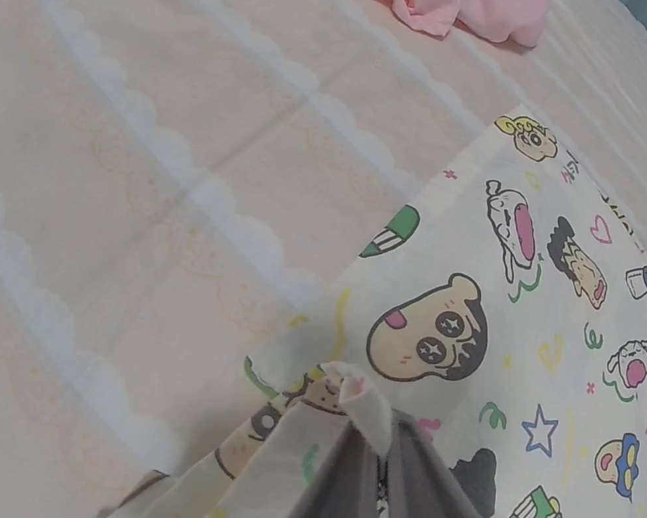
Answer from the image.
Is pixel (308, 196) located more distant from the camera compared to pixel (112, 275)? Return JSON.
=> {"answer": true}
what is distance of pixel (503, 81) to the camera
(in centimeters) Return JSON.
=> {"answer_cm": 21.9}
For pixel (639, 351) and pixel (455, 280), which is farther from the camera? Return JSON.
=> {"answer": "pixel (639, 351)"}
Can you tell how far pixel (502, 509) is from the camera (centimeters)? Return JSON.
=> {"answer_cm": 11.9}
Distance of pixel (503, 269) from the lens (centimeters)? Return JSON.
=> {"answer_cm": 14.2}
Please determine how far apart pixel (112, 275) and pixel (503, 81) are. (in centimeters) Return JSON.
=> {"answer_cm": 27.7}
